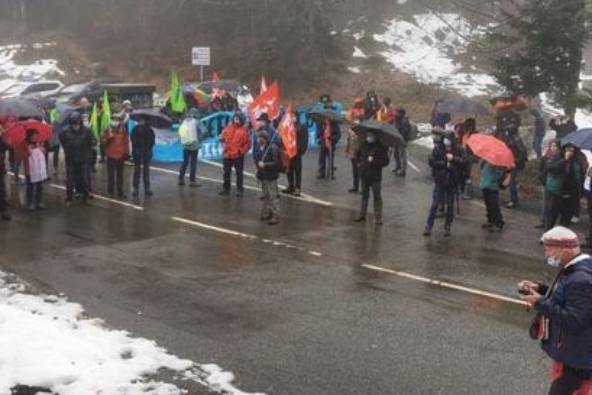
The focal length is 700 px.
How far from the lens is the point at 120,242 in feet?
37.7

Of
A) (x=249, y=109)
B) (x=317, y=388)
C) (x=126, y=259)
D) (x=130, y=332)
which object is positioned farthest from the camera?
(x=249, y=109)

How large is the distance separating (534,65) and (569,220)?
23.5 ft

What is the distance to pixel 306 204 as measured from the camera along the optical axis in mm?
15075

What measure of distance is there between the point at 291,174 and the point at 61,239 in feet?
19.6

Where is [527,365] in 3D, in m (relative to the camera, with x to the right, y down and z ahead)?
(2.26, 1.64, 6.94)

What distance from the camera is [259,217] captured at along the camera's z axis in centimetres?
1364

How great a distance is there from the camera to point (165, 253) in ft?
35.5

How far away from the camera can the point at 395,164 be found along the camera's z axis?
20.0m

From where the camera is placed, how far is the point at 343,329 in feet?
25.5

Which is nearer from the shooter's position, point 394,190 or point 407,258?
point 407,258

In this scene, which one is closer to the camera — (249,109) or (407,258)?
(407,258)

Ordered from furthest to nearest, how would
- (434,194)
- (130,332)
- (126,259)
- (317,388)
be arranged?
1. (434,194)
2. (126,259)
3. (130,332)
4. (317,388)

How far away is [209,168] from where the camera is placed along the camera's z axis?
19.5m

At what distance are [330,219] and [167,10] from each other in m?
38.8

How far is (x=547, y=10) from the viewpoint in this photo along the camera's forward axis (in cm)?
1855

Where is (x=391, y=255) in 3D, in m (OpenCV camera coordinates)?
(1.51, 0.91, 11.10)

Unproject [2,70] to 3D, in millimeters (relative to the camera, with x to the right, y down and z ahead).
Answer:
(-20744, -8989, 48273)

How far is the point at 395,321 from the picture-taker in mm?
8078

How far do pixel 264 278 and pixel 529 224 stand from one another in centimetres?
675

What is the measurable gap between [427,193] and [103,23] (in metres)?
40.9

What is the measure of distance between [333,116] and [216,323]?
1034 cm

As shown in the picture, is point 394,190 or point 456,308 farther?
point 394,190
